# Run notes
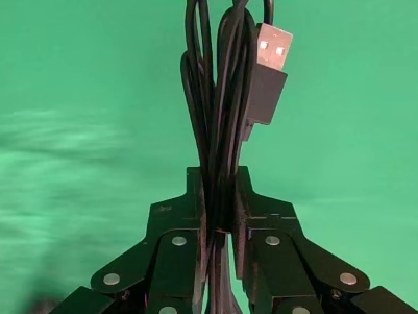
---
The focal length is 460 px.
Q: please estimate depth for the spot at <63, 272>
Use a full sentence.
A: The distance between the lens and the spot at <63, 272> is 11.4 inches.
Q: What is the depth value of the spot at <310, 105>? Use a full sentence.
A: The z-distance from the camera to the spot at <310, 105> is 12.4 inches.
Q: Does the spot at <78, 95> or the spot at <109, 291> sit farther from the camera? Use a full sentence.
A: Of the spot at <78, 95> and the spot at <109, 291>, the more distant from the viewpoint is the spot at <78, 95>.
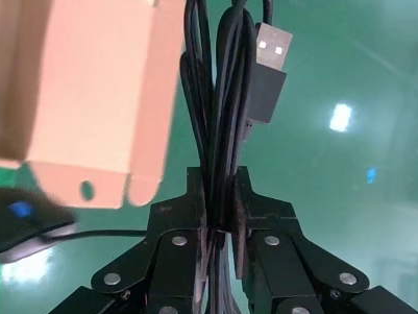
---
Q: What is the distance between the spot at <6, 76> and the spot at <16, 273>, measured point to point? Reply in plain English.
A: Straight-line distance, the spot at <6, 76> to the spot at <16, 273>: 8.6 inches.
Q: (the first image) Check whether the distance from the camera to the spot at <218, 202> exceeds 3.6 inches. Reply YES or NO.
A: YES.
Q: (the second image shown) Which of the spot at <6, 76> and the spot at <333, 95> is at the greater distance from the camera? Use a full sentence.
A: Comparing the spot at <6, 76> with the spot at <333, 95>, the object at greater depth is the spot at <333, 95>.
